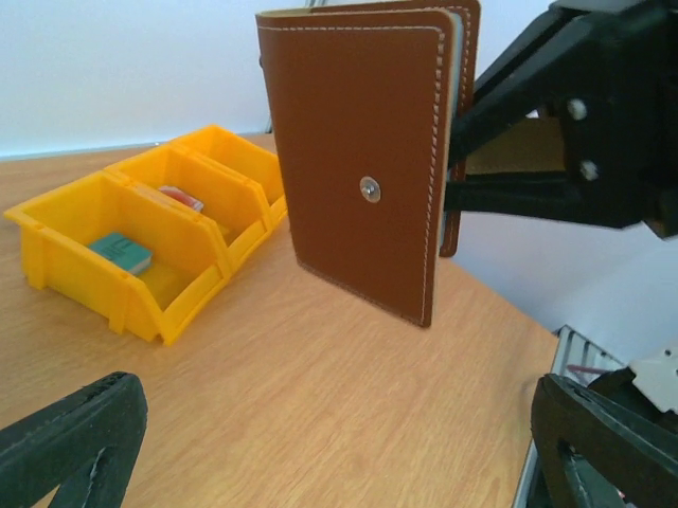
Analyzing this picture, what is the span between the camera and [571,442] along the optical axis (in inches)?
3.14

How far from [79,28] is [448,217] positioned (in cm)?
58.0

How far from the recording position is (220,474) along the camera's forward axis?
0.333 meters

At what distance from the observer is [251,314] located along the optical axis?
480 mm

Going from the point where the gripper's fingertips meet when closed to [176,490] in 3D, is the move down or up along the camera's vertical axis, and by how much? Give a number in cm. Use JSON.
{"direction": "down", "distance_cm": 14.9}

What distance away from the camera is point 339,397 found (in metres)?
0.436

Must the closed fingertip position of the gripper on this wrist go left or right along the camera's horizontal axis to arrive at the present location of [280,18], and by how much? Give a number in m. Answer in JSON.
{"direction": "left", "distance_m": 0.018}

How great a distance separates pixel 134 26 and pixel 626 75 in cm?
64.6

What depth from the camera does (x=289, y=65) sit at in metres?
0.138

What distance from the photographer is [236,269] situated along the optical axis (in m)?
0.484

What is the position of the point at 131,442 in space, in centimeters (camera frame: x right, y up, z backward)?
(-4.5, -4.2, -9.1)

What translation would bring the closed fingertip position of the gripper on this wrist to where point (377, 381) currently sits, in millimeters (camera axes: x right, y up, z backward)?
(47, -115, -378)

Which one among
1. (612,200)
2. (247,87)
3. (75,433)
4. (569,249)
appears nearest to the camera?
(75,433)

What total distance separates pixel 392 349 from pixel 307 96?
16.92 inches

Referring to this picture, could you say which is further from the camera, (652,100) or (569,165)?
(569,165)

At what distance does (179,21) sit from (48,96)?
219mm

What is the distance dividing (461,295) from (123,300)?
20.12 inches

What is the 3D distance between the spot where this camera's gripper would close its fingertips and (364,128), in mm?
83

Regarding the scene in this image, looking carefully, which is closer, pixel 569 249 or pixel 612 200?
pixel 612 200

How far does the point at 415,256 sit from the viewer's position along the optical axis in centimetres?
14.9

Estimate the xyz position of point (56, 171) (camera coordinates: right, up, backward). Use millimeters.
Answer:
(-370, 105, -545)

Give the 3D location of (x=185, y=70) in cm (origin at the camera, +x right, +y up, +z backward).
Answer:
(-24.9, 30.0, -68.4)

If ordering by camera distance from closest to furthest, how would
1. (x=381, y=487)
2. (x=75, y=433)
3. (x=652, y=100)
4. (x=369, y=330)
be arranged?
(x=75, y=433) < (x=652, y=100) < (x=381, y=487) < (x=369, y=330)

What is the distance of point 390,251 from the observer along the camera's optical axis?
0.154 meters

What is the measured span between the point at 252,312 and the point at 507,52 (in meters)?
0.394

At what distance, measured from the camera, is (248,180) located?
1.819 ft
